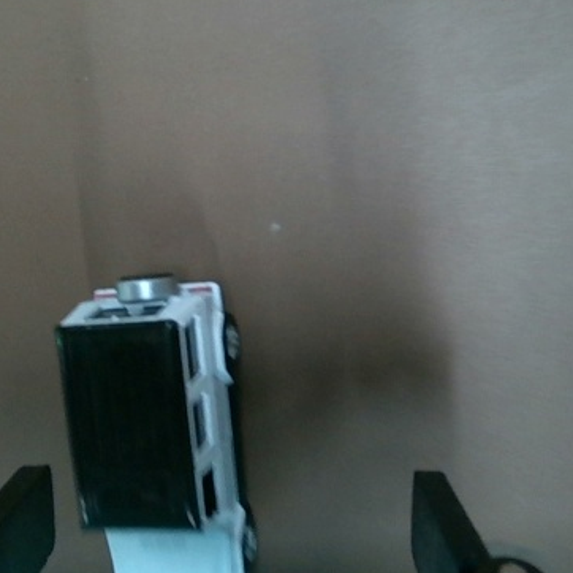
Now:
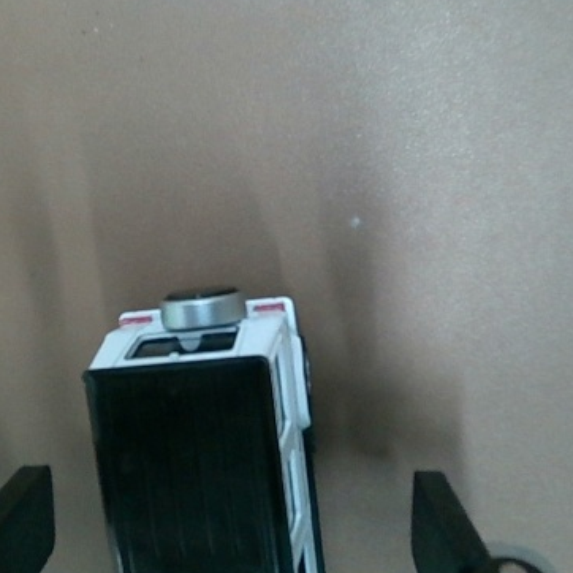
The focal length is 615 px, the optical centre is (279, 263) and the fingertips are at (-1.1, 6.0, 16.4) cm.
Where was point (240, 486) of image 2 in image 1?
[157, 415]
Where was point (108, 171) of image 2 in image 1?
[93, 185]
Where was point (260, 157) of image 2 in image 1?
[205, 177]
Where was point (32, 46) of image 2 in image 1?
[39, 90]
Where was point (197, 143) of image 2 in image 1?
[158, 165]
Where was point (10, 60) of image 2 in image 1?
[23, 100]
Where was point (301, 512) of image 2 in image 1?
[213, 438]
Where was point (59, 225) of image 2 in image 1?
[56, 224]
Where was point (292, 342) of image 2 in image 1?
[213, 315]
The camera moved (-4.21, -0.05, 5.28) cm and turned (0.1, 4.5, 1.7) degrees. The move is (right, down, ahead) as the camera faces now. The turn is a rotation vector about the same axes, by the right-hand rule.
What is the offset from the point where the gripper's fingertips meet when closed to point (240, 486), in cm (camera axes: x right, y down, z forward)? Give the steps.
Same point in image 1: (157, 415)
Lens distortion: small
Corrected for the turn = (157, 415) rotated by (-0.1, -4.5, -1.7) degrees = (111, 423)
Disparity in x = 111 - 240 = -129 px
Pixels from centre = 111 - 279 = -168 px
Depth = (focal length * move right - pixels from centre * move ahead) / disparity = (615 * (-4.21) - (-168) * 5.28) / (-129) = (-2589.15 - (-887.04)) / (-129) = -1702.11 / (-129) = 13.2 cm
Right of the camera = (x - centre x) * depth / focal length = (240 - 279) * 13.2 / 615 = -0.8 cm
Down from the camera = (y - centre y) * depth / focal length = (486 - 263) * 13.2 / 615 = 4.8 cm
Offset = (right, down, depth) - fingertips = (-0.8, 4.8, 13.2) - (-1.1, 6.0, 16.4) = (0.3, -1.2, -3.2) cm
If I closed now, would that point be between the fingertips? maybe
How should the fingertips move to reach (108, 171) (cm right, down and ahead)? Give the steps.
Same point in image 1: (93, 185)
Lens distortion: small
Corrected for the turn = (93, 185) rotated by (-0.1, -4.5, -1.7) degrees = (37, 190)
Disparity in x = 37 - 108 = -71 px
Pixels from centre = 37 - 279 = -242 px
Depth = (focal length * move right - pixels from centre * move ahead) / disparity = (615 * (-4.21) - (-242) * 5.28) / (-71) = (-2589.15 - (-1277.76)) / (-71) = -1311.39 / (-71) = 18.5 cm
Right of the camera = (x - centre x) * depth / focal length = (108 - 279) * 18.5 / 615 = -5.1 cm
Down from the camera = (y - centre y) * depth / focal length = (171 - 263) * 18.5 / 615 = -2.8 cm
Offset = (right, down, depth) - fingertips = (-5.1, -2.8, 18.5) - (-1.1, 6.0, 16.4) = (-4.0, -8.8, 2.1) cm
If I closed now, would that point be between the fingertips? no
